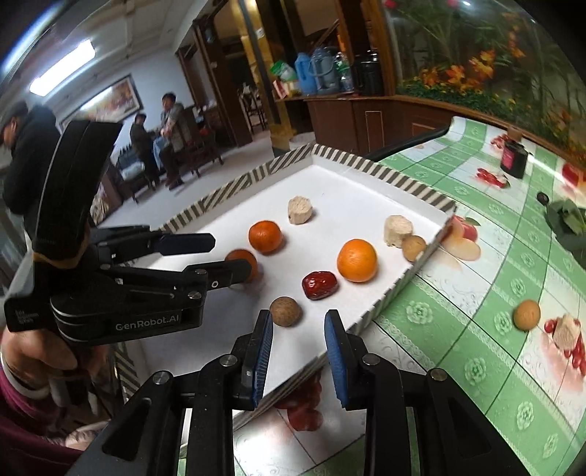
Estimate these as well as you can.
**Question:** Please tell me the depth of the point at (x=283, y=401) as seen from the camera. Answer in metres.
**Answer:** Estimated at 0.13 m.

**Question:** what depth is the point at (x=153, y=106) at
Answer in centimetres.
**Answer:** Its depth is about 297 cm.

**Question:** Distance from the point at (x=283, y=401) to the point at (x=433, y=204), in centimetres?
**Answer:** Straight line: 23 cm.

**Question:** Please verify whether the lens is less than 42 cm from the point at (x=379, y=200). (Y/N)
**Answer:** Y.

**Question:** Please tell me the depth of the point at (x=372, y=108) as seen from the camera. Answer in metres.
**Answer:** Looks like 1.07 m.

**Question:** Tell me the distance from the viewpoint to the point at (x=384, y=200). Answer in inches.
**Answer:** Depth: 10 in.

